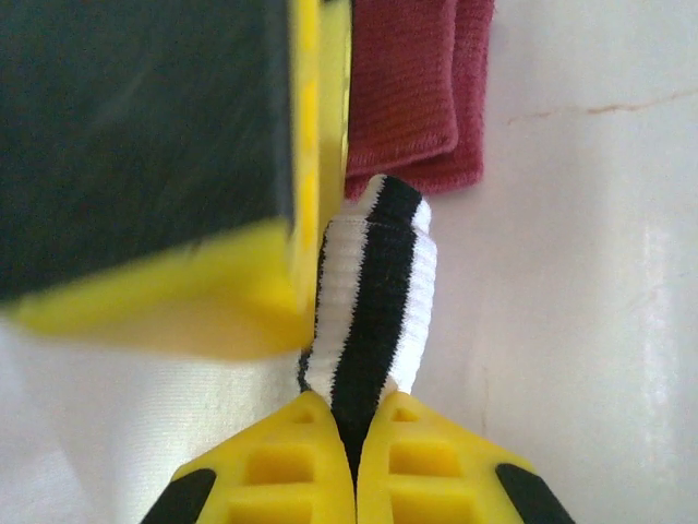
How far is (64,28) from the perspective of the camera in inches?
1.51

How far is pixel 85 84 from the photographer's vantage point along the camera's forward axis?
0.040 m

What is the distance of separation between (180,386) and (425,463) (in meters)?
0.078

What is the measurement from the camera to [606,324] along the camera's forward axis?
10.9cm

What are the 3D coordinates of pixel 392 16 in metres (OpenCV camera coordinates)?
(0.013, -0.075, 0.132)

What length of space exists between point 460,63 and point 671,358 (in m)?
0.097

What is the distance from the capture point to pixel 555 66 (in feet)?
0.442

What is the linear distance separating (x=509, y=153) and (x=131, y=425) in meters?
0.135

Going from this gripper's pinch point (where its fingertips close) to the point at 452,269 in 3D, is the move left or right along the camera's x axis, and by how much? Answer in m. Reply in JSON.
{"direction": "right", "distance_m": 0.027}

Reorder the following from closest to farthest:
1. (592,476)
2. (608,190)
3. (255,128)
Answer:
1. (255,128)
2. (592,476)
3. (608,190)

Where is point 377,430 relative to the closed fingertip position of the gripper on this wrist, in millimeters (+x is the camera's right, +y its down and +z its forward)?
(3, -5, -19)

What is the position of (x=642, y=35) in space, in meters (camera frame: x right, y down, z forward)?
(0.092, -0.071, 0.133)

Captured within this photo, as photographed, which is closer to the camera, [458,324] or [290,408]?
[290,408]

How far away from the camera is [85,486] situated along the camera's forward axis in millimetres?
116

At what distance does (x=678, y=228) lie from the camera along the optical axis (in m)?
0.114

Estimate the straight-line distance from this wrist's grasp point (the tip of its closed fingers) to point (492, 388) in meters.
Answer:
0.038

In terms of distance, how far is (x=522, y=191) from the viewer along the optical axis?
12.3 cm

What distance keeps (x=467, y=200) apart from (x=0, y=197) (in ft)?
0.355

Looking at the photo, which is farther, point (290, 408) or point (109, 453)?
point (109, 453)

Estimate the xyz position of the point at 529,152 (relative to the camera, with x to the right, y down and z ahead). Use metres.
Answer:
(0.053, -0.032, 0.127)

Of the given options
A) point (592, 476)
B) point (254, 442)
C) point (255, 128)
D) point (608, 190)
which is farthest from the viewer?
point (608, 190)

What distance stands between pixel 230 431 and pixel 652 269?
12.0cm

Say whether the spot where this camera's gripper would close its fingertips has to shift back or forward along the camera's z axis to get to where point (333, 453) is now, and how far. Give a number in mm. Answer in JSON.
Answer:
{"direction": "back", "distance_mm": 26}

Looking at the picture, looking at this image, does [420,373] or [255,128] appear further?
[420,373]

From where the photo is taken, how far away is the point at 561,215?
0.392 ft

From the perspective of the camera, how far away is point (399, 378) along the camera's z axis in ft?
0.291

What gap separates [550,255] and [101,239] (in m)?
0.108
